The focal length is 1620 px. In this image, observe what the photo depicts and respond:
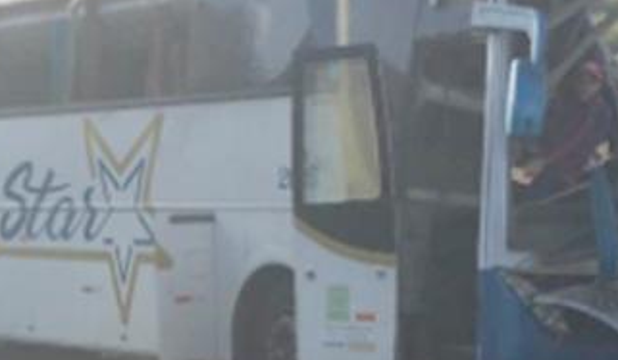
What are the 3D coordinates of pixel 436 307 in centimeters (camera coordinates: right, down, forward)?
(87, 87, 1113)

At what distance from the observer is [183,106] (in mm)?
12847

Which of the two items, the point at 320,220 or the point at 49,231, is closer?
the point at 320,220

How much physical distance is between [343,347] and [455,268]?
37.1 inches

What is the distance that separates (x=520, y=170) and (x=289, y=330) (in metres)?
2.44

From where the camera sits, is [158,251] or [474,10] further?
[158,251]

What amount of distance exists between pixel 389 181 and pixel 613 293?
1678 mm

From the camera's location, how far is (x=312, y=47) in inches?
456

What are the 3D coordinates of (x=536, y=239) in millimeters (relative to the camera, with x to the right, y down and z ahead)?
(1457, 383, 10401)

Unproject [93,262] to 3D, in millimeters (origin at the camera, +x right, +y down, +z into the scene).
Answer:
(-1822, 700, 13711)

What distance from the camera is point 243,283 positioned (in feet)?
40.5

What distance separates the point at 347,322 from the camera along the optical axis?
1102cm

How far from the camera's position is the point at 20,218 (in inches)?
583

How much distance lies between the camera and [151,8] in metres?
13.4

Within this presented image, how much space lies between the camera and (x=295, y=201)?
11549 mm

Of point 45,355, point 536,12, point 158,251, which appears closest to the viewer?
point 536,12

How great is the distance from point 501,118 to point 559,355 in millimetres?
1548

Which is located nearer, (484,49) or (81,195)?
(484,49)

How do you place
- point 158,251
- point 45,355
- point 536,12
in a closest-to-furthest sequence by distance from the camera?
1. point 536,12
2. point 158,251
3. point 45,355

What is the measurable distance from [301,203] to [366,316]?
1.04m

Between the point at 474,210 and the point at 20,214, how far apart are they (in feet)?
17.5

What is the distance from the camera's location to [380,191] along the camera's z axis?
432 inches

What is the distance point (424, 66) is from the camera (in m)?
10.9
